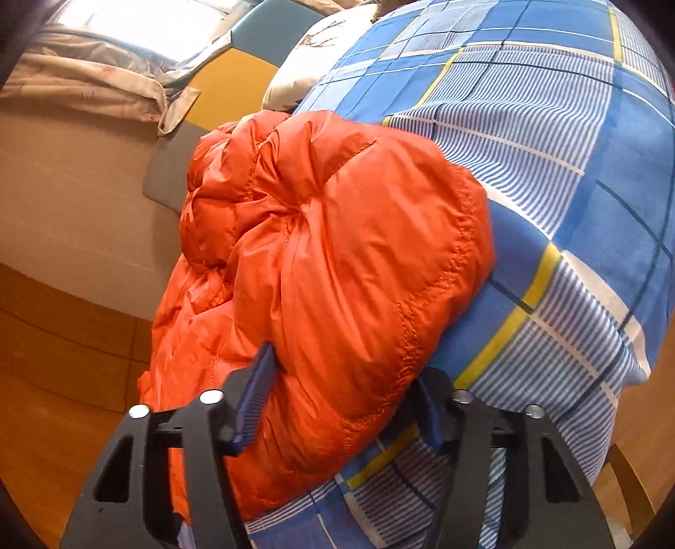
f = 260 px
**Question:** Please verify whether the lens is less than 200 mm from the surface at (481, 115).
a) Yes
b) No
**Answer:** a) Yes

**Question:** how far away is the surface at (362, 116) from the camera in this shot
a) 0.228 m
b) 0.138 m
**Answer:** a) 0.228 m

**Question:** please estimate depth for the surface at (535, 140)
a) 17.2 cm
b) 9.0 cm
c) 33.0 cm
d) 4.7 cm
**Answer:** b) 9.0 cm

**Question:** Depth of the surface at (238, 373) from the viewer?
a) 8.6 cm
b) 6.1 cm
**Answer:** a) 8.6 cm

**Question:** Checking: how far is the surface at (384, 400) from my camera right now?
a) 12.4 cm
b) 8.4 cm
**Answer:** b) 8.4 cm

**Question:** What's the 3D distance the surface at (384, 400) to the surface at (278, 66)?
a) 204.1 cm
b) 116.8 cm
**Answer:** b) 116.8 cm

